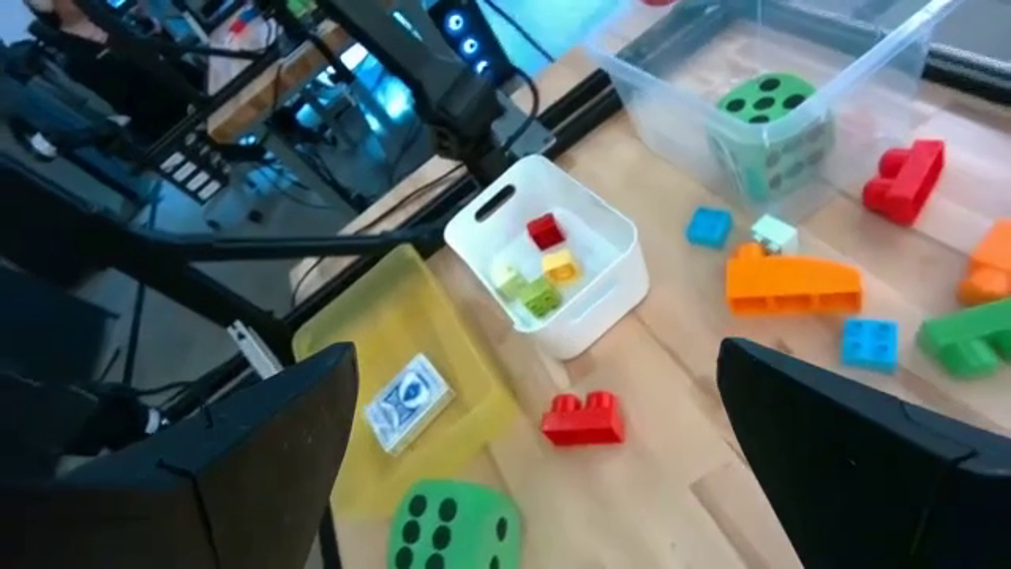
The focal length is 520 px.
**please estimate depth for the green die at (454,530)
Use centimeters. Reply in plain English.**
Looking through the camera, the green die at (454,530) is about 37.9 centimeters away.

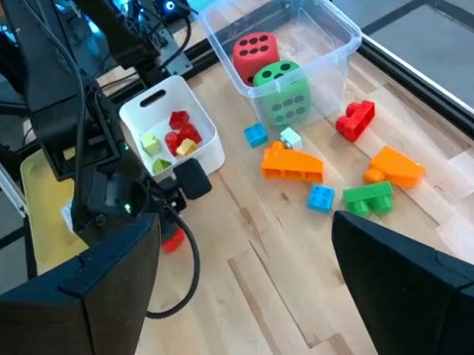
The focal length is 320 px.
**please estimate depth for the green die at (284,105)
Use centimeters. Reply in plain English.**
Looking through the camera, the green die at (284,105) is about 49.7 centimeters away.

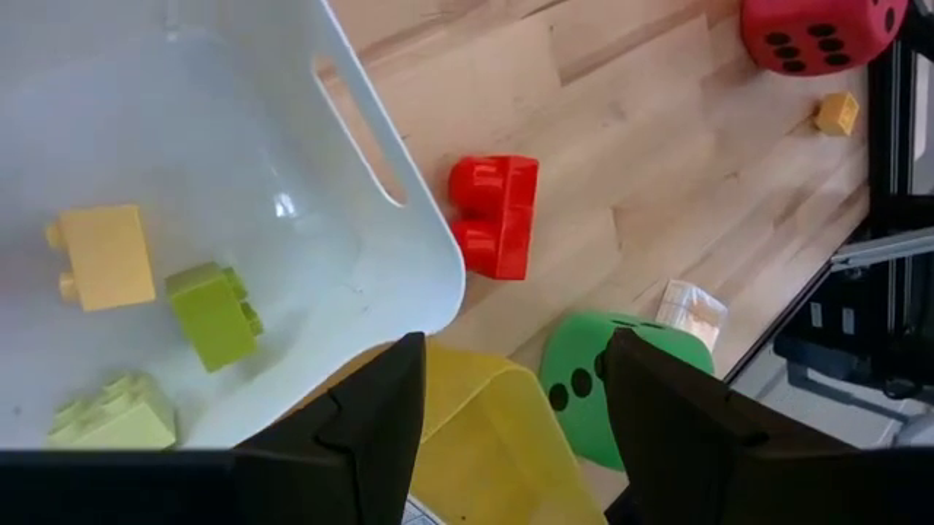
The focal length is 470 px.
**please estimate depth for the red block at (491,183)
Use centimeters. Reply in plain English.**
Looking through the camera, the red block at (491,183) is about 23.5 centimeters away.

